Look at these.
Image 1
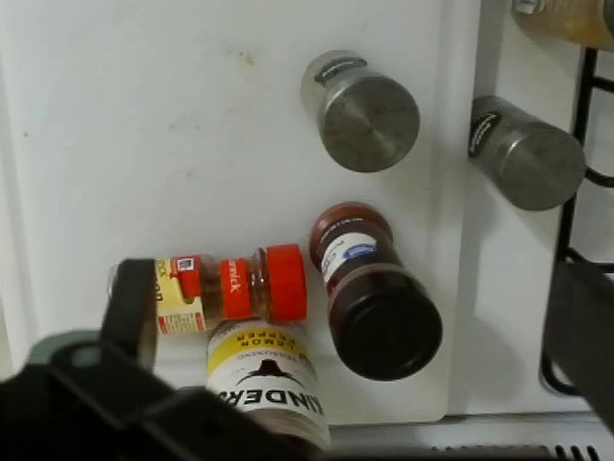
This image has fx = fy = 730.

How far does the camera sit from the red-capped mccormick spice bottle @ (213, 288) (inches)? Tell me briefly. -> It's roughly 16.1 inches from the lens.
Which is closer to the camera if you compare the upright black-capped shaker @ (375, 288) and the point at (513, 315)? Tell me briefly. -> The upright black-capped shaker @ (375, 288) is nearer the lens.
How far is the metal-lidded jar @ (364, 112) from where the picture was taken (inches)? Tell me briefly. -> It's roughly 13.0 inches from the lens.
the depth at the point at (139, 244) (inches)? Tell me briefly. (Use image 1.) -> Somewhere near 17.2 inches.
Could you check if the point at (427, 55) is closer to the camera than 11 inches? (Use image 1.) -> Nope.
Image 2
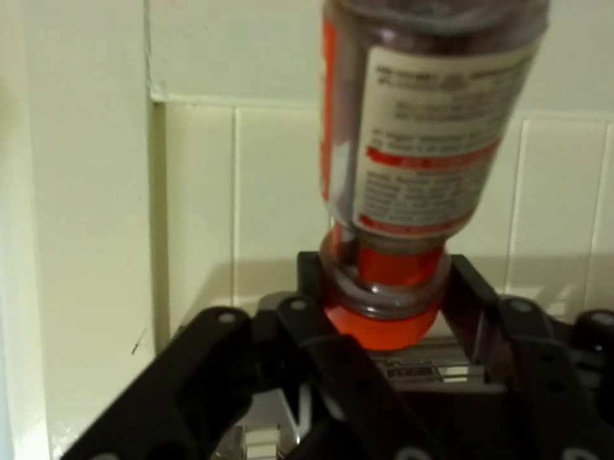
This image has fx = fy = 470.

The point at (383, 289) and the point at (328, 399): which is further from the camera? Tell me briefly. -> I'd go with the point at (383, 289).
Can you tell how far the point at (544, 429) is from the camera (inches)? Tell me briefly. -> Depth: 3.0 inches.
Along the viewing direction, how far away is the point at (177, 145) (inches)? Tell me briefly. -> That's 14.1 inches.
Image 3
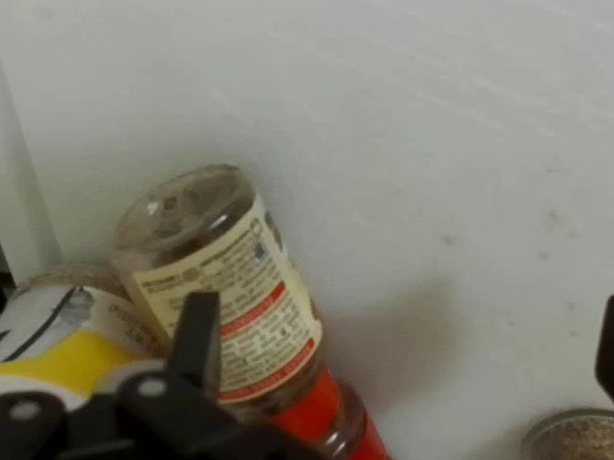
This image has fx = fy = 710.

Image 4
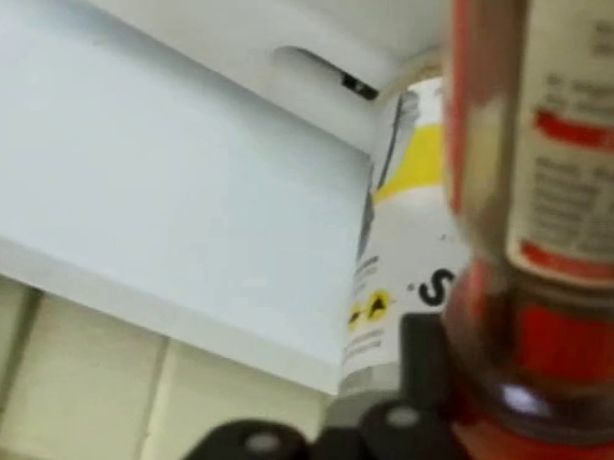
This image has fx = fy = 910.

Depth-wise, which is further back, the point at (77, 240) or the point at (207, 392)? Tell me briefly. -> The point at (207, 392) is the more distant one.
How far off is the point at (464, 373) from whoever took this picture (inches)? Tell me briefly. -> I'd say 5.7 inches.
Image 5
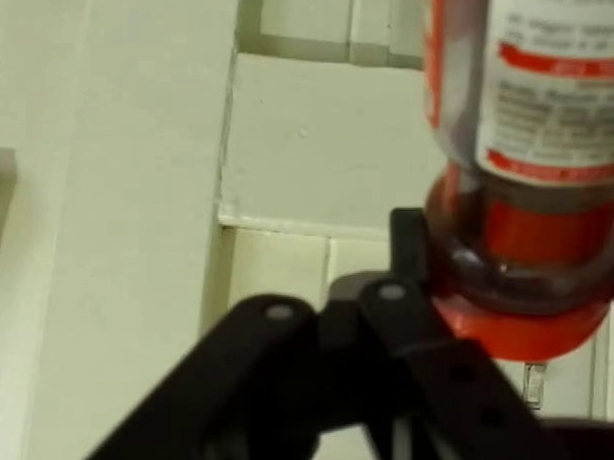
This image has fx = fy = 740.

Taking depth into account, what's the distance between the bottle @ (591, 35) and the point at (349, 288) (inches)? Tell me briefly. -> It's about 2.6 inches.
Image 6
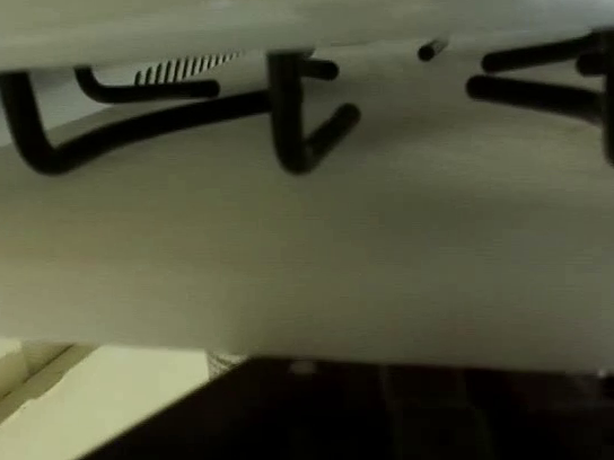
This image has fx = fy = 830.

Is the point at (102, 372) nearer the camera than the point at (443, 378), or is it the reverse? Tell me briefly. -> The point at (443, 378).
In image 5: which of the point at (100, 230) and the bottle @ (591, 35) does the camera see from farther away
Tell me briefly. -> The point at (100, 230), it's more distant.
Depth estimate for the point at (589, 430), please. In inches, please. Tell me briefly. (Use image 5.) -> Depth: 3.7 inches.
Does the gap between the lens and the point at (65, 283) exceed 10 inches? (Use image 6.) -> Nope.
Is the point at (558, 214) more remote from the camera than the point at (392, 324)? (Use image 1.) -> Yep.
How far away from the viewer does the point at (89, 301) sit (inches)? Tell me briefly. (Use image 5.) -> 16.1 inches or so.
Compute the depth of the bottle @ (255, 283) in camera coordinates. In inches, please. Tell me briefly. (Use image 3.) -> Its depth is about 7.0 inches.
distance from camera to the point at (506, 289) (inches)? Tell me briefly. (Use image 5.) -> 5.5 inches.
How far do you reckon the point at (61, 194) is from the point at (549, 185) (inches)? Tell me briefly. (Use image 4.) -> Best guess: 10.2 inches.
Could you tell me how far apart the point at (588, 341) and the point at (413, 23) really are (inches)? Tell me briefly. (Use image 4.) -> 6.9 inches or so.
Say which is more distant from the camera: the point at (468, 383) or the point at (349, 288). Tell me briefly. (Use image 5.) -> The point at (349, 288).
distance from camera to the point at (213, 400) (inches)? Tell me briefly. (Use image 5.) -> About 4.0 inches.
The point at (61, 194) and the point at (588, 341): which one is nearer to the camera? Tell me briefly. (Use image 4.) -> That's the point at (588, 341).
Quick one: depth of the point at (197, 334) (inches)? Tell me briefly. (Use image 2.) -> 4.3 inches from the camera.
